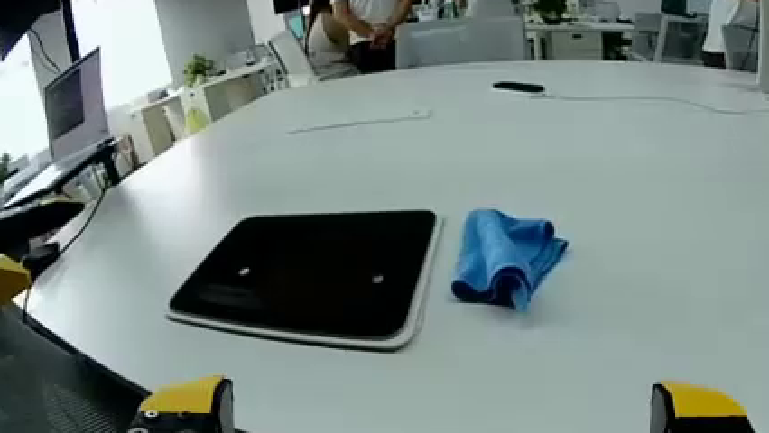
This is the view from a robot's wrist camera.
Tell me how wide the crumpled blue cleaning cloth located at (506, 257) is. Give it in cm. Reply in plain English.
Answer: In reality, the crumpled blue cleaning cloth located at (506, 257) is 7 cm wide.
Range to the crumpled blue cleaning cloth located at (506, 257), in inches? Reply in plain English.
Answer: The camera sees the crumpled blue cleaning cloth located at (506, 257) at a depth of 9 in.
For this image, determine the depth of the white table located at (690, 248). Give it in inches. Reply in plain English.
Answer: The z-distance from the camera to the white table located at (690, 248) is 10 in.
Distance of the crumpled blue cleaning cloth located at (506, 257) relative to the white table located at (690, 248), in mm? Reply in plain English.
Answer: Measured point to point, the white table located at (690, 248) and the crumpled blue cleaning cloth located at (506, 257) are 166 mm apart.
